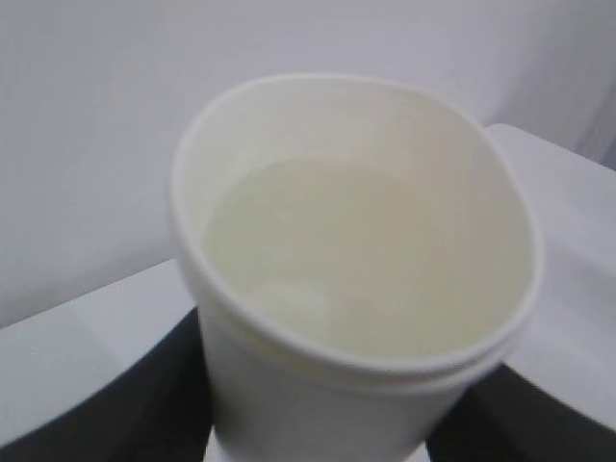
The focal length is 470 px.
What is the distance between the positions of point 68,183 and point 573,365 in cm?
37.7

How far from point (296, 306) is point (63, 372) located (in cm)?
20.8

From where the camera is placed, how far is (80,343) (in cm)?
29.5

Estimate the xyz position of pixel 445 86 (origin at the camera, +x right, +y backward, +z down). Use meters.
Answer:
(0.161, -0.558, -0.151)

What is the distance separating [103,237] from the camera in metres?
0.338

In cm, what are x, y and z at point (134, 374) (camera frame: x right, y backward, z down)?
(-3.1, -8.6, 2.9)

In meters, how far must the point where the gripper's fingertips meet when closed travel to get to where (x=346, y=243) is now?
0.027

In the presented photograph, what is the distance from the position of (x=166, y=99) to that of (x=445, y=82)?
1.187ft

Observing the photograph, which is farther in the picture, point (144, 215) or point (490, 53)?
point (490, 53)

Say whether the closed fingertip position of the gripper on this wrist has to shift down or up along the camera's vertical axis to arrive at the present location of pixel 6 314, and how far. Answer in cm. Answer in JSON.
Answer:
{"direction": "down", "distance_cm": 3.3}

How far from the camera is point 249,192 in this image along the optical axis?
11.7 centimetres

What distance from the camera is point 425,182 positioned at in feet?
0.384

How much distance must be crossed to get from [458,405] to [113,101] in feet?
0.861

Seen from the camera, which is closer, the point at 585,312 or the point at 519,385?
the point at 519,385

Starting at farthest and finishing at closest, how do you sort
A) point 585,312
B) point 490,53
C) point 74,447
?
point 490,53 > point 585,312 > point 74,447

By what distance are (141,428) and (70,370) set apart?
24.6cm

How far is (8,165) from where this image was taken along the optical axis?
259 millimetres

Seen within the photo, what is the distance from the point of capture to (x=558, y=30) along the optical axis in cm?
69.3

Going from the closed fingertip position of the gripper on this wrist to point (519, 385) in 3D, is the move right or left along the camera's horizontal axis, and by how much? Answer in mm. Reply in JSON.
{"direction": "right", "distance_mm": 34}

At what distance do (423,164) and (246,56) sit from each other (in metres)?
0.249

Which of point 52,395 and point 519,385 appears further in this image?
point 52,395

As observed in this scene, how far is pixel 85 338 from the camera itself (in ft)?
0.978

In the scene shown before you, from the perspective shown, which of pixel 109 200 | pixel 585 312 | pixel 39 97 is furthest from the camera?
pixel 585 312

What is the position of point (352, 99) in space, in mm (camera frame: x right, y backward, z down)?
(11, -116, -28)

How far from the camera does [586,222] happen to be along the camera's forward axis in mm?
551

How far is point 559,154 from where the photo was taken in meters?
0.714

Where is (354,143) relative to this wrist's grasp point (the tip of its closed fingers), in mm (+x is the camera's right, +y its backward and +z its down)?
(10, 0, -50)
